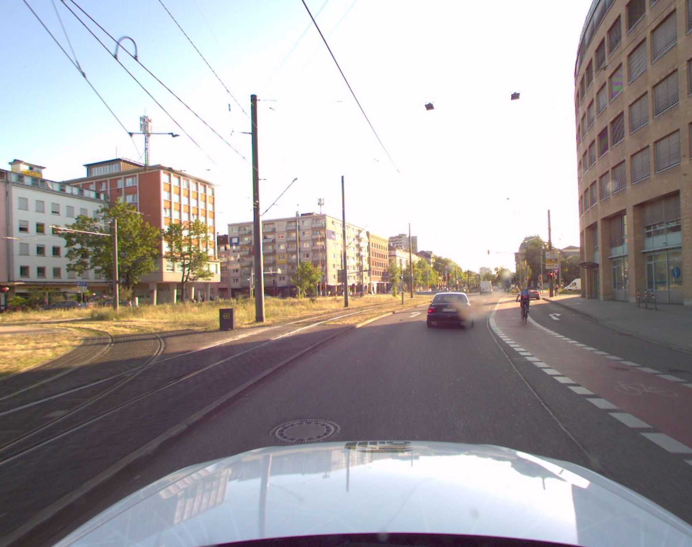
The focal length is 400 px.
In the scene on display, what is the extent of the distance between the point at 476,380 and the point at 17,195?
67.1 m

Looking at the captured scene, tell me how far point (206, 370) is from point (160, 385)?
1.34 m

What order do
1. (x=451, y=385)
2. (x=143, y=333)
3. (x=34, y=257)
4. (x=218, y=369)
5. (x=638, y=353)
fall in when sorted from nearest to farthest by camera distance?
(x=451, y=385) < (x=218, y=369) < (x=638, y=353) < (x=143, y=333) < (x=34, y=257)

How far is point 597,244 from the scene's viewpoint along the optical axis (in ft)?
122

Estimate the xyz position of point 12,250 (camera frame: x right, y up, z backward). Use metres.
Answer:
(-42.26, 2.82, -54.63)

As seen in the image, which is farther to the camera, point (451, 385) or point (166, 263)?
point (166, 263)

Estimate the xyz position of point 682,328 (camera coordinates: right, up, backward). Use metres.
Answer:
(11.82, -1.90, -13.34)

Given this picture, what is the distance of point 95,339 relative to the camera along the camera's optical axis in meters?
15.3

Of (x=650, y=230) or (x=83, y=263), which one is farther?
(x=83, y=263)

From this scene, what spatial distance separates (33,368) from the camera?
30.2 ft

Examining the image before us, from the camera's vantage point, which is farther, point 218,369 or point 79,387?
point 218,369

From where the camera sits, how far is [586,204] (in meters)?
37.9

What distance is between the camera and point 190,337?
1459cm

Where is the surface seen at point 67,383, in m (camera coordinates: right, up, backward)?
(-5.00, -1.97, -7.59)

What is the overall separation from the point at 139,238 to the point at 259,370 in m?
57.5

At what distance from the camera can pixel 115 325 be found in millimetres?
23746

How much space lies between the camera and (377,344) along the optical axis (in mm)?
11400

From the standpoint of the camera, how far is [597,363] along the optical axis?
310 inches

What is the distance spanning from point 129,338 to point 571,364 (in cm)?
1476

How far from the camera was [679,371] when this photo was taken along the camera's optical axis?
278 inches

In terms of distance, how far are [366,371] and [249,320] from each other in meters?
15.1

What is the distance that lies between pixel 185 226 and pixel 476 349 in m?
70.6

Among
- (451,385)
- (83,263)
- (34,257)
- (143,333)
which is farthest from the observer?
(83,263)
